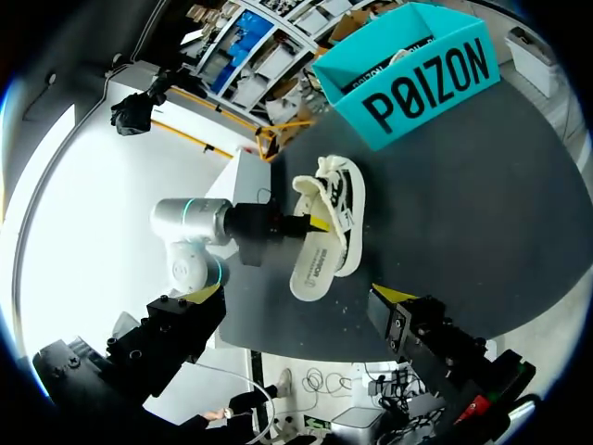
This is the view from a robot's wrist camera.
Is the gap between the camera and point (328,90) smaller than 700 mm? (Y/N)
Y
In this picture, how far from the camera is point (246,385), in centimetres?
About 133 cm
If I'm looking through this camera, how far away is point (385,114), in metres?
About 0.30 m
